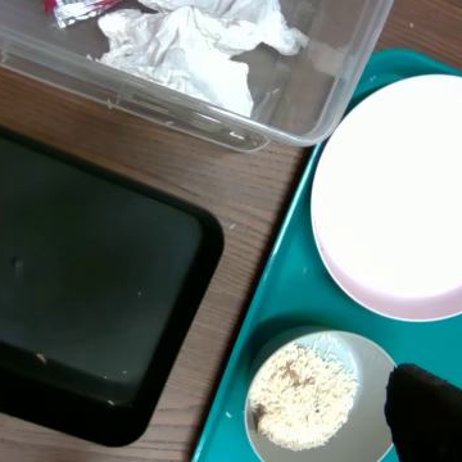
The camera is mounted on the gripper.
Prompt: To slide the round pale pink-white plate at (x=429, y=186) to the nearest side edge of the photo, which way should it move, left or right?
Response: Right.

Prompt: Suppose the robot wants the round pale pink-white plate at (x=429, y=186) dead centre in its view. Should it rotate the camera right or left?
Response: Right.

